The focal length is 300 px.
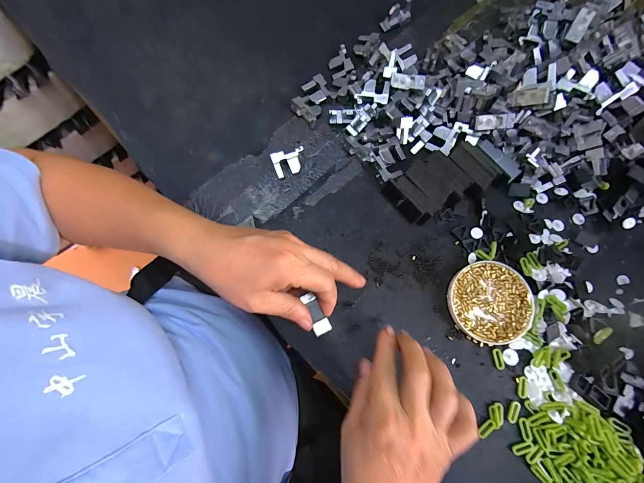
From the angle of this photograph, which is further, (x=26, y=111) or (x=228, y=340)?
(x=26, y=111)

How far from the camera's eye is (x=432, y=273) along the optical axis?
0.298m

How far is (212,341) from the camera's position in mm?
305

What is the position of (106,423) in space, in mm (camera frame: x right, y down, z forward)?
(-128, 108, 177)

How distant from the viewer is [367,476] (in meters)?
0.201

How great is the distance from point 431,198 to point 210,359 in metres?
0.270

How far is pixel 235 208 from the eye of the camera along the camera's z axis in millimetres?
314

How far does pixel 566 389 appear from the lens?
10.62 inches

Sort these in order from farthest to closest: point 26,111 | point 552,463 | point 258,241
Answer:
point 26,111 → point 552,463 → point 258,241

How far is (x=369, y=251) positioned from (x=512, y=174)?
0.564 feet

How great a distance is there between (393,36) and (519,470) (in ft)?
1.567

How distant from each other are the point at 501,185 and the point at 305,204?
0.697 feet

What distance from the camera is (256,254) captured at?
0.701ft

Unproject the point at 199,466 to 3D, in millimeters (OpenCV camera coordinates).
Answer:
(-84, 156, 206)

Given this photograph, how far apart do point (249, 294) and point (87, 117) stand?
75.4cm

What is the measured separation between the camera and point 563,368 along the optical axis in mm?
275

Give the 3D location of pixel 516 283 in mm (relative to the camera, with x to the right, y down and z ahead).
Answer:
(189, 41, 290)

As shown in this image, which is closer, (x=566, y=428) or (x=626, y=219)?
(x=566, y=428)

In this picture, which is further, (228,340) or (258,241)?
(228,340)

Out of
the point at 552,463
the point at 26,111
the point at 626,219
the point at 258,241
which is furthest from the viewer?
the point at 26,111

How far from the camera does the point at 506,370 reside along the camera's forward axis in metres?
0.280

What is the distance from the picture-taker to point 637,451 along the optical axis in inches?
10.01

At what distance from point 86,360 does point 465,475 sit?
0.312 m
